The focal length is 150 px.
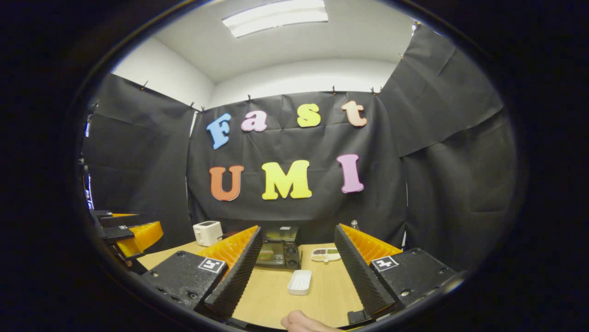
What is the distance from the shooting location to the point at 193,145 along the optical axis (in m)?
1.002

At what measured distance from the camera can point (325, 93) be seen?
1207 mm

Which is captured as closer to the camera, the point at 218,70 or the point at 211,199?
the point at 211,199

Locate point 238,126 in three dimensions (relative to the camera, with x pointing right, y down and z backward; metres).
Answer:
(-0.483, -0.407, -1.129)

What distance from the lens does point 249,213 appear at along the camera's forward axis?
1008 mm

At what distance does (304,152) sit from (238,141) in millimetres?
546

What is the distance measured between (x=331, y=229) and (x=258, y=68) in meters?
2.454

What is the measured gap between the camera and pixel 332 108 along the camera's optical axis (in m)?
1.177

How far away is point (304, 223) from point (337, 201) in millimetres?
294

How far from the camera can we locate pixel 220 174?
40.80 inches

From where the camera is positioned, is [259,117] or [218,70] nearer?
[259,117]

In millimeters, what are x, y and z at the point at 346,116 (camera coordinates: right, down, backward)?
(433, -504, -1129)

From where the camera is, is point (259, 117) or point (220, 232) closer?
point (220, 232)

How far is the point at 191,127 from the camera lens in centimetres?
100.8

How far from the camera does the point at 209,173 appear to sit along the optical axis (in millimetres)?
1032

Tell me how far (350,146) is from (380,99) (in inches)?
26.89

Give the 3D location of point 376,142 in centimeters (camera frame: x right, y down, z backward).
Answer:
(65.0, -24.6, -104.1)

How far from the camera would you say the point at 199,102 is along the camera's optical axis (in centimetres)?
145.1

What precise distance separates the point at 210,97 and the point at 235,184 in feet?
5.522

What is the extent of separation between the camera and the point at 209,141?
3.511 feet

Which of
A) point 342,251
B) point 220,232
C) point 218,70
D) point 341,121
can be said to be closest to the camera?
point 342,251

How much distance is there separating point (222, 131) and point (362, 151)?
1136mm

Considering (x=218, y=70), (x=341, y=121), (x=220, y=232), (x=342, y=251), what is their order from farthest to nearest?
1. (x=218, y=70)
2. (x=341, y=121)
3. (x=220, y=232)
4. (x=342, y=251)
